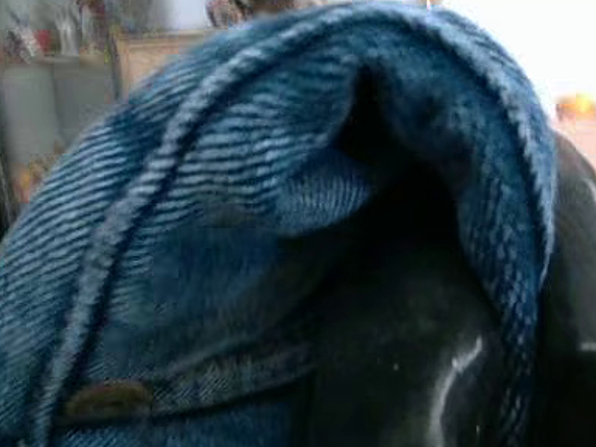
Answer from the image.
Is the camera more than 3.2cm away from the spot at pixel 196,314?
Yes
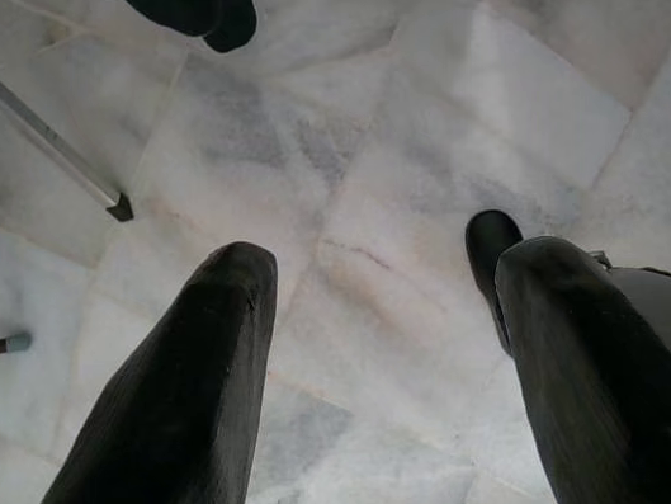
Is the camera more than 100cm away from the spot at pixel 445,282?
No
